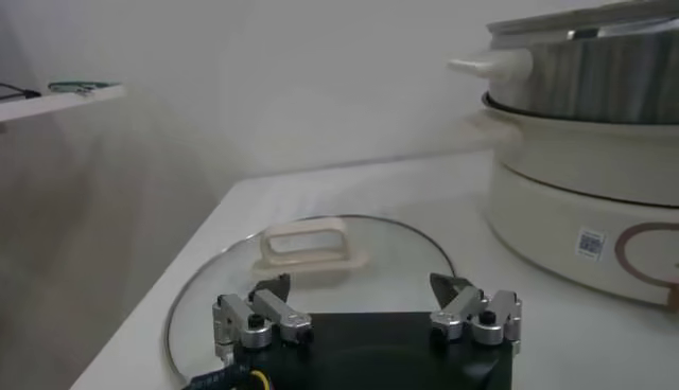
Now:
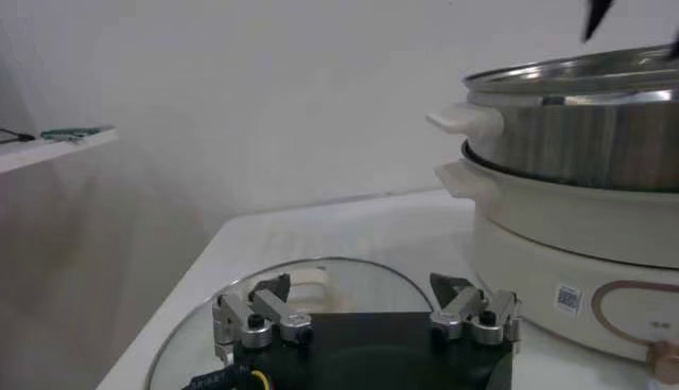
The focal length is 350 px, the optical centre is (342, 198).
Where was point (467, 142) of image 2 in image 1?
[488, 93]
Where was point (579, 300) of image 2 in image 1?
[602, 245]
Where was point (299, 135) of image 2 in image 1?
[309, 94]
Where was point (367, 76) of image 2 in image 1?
[380, 33]
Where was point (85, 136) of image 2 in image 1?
[94, 88]
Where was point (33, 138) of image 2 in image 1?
[39, 94]
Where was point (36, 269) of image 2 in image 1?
[47, 230]
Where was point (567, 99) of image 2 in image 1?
[601, 30]
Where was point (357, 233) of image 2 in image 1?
[368, 193]
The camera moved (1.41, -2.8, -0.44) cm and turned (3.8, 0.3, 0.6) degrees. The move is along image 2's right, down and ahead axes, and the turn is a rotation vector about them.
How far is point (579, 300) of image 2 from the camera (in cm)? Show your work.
In image 1: (602, 245)
Lens distortion: small
Corrected for the turn = (602, 245) rotated by (-3.8, -0.3, -0.6) degrees = (603, 266)
Disparity in y = 266 - 300 = -34 px
Pixels from centre = 266 - 198 = 68 px
Depth = (focal length * move down - pixels from centre * move ahead) / disparity = (350 * (-2.8) - 68 * (-0.44)) / (-34) = (-980 - (-29.92)) / (-34) = -950.08 / (-34) = 27.9 cm
